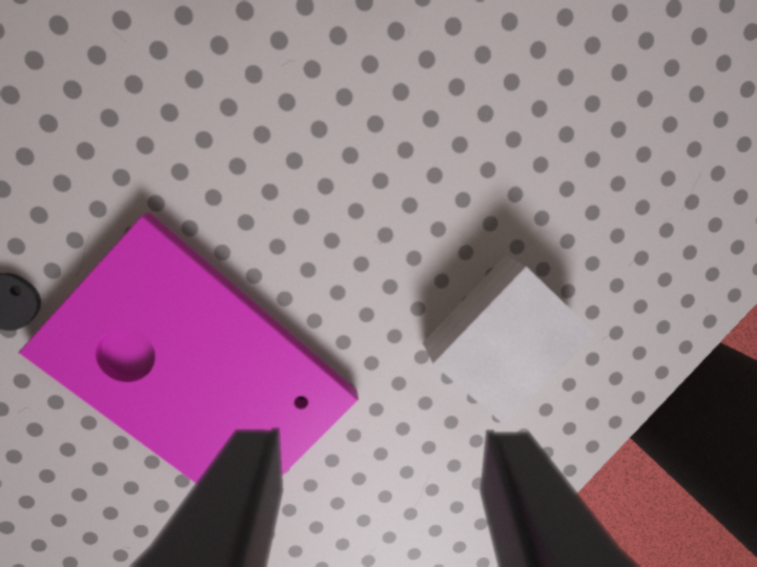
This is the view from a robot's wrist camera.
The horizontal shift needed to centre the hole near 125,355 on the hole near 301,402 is 0.066m.
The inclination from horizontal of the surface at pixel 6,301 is 0°.
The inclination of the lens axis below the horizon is 75°.
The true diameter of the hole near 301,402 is 0.006m.
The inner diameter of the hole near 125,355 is 0.021m.
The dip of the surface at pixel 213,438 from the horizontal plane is 0°.
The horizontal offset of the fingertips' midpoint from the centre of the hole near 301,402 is 0.041m.
